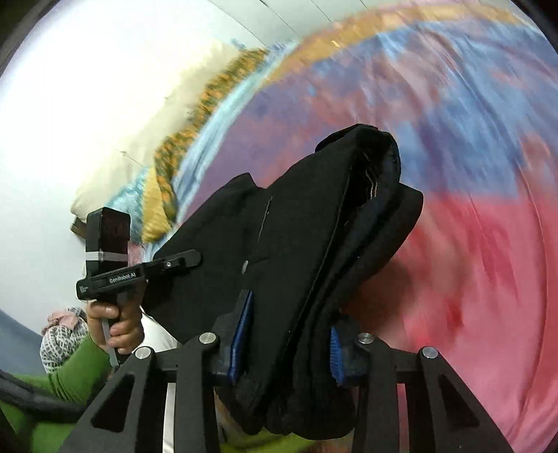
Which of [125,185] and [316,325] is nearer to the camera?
[316,325]

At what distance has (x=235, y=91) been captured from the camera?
927mm

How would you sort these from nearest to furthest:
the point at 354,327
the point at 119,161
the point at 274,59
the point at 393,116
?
the point at 354,327
the point at 393,116
the point at 119,161
the point at 274,59

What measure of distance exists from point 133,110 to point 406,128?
1.299 meters

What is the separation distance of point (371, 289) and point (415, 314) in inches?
1.85

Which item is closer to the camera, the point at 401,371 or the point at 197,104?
the point at 401,371

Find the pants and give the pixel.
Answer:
(299,244)

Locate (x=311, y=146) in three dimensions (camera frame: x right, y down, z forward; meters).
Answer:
(0.057, -0.141, 0.361)

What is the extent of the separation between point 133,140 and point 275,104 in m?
0.833

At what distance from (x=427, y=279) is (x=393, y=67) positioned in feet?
1.355

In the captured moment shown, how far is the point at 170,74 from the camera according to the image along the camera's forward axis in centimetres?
99.2

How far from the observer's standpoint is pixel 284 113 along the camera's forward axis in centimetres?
51.5

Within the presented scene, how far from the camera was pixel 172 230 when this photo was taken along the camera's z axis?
696 mm

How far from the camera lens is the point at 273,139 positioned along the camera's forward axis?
47.6 centimetres

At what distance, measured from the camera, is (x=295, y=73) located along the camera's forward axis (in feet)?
2.190

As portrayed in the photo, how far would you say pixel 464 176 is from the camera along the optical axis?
15.3cm

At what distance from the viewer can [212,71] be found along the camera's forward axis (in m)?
1.161

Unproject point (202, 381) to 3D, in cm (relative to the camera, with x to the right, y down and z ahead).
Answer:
(-2.4, 4.7, 5.2)
